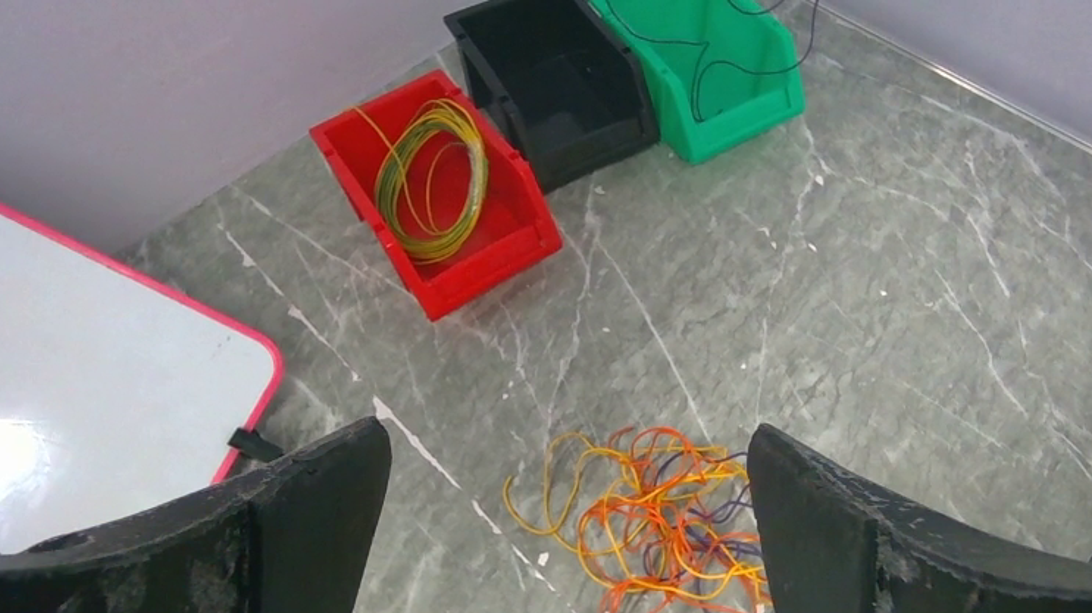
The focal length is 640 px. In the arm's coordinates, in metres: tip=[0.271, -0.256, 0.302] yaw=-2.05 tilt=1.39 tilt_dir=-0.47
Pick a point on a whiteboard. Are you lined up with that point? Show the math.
Whiteboard: pixel (119, 375)
Spot straight below the gripper: (594, 606)
Error right in the image ≈ -0.293 m
Error up in the image ≈ 0.116 m
Image right, in the arm's axes = (cos(yaw), sin(yaw)) = (cos(-2.05), sin(-2.05)) = (-0.461, -0.887)
Image up, in the arm's axes = (-sin(yaw), cos(yaw)) = (0.887, -0.461)
Move = error right × image right + error up × image up = -0.293 × (-0.461, -0.887) + 0.116 × (0.887, -0.461) = (0.238, 0.206) m
Goal = tip + move = (0.271, -0.256) + (0.238, 0.206) = (0.509, -0.050) m
Distance to move = √(0.238² + 0.206²) = 0.315 m
Lined up (within 0.02 m)? 0.315 ≥ 0.02, so no
